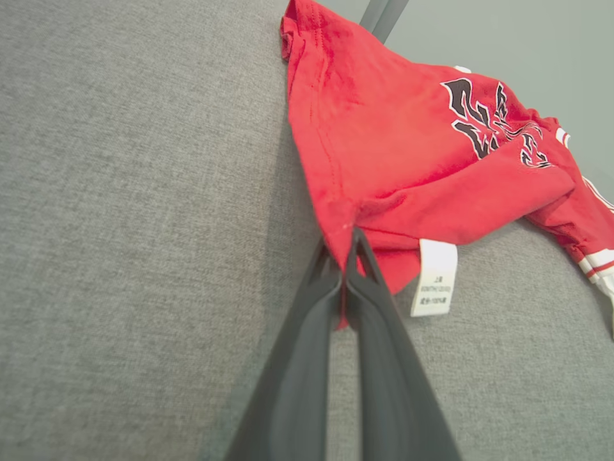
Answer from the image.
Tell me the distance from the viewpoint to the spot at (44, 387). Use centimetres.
8.8 centimetres
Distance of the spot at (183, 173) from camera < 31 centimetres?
yep
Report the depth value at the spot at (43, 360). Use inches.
3.6 inches
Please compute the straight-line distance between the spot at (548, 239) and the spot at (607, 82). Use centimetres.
74.5 centimetres
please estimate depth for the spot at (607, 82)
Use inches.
24.8 inches
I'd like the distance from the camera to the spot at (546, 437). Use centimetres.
13.3 centimetres
